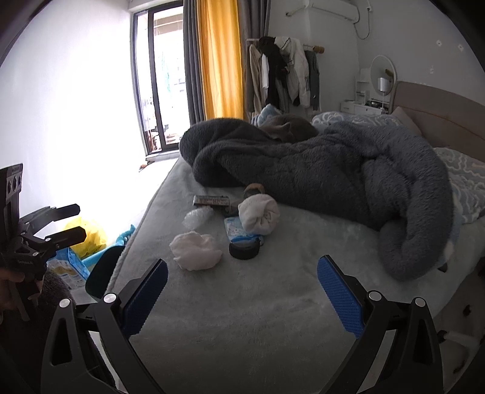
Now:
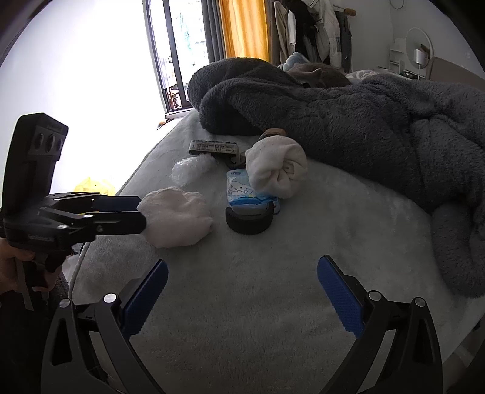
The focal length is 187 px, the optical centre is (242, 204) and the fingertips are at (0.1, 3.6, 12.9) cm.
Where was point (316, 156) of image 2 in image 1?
[287, 202]
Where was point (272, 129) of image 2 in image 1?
[253, 184]
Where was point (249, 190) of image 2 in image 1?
[241, 231]
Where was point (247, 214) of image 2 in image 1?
[244, 247]
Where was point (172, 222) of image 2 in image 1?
[199, 253]
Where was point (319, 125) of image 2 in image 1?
[288, 178]
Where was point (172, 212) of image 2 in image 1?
[198, 247]
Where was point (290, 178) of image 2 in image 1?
[269, 221]
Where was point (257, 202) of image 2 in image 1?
[248, 238]
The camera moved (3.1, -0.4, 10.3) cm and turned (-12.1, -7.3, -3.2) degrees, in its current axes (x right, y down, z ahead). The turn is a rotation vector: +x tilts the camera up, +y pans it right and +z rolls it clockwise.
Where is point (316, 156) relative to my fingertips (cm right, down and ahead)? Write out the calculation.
In image 1: (287, 202)
Lens distortion: small
With the camera's turn undone = (287, 202) rotated by (12.1, 7.3, 3.2) degrees = (316, 164)
Disparity in y = 164 - 156 = 8 px, too small to triangulate
Estimated depth ≈ 27.8 cm
Right of the camera ≈ 12.1 cm
Down from the camera ≈ -7.7 cm
From the fingertips = (right, down, depth) - fingertips = (12.1, -7.7, 27.8) - (0.1, 3.6, 12.9) = (12.0, -11.3, 14.9) cm
Between the fingers? no
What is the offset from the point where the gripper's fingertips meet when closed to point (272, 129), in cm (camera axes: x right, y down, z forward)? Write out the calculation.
In image 1: (253, 184)
Lens distortion: too large to triangulate
Estimated depth ≈ 28.1 cm
Right of the camera ≈ 5.0 cm
Down from the camera ≈ -12.1 cm
From the fingertips = (right, down, depth) - fingertips = (5.0, -12.1, 28.1) - (0.1, 3.6, 12.9) = (4.9, -15.7, 15.2) cm
Between the fingers? no
